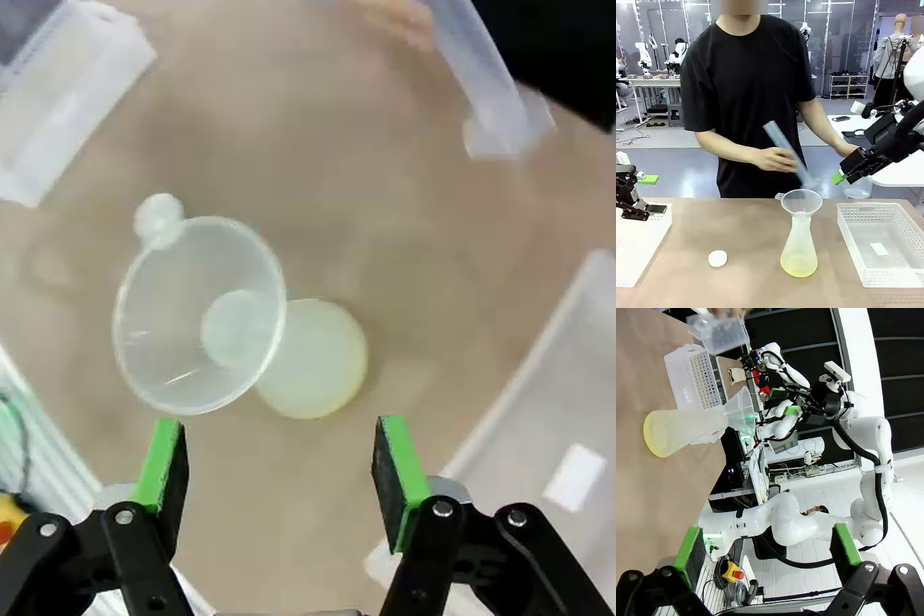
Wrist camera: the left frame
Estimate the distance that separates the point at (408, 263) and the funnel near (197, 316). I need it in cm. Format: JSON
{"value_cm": 22.0}
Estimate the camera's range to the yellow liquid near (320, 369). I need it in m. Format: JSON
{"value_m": 0.420}
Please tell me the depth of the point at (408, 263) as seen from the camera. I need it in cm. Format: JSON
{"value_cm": 43.3}
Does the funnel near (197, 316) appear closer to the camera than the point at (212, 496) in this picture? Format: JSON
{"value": true}
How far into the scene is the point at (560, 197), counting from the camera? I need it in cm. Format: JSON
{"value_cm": 40.5}
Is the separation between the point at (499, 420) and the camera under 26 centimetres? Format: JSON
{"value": false}
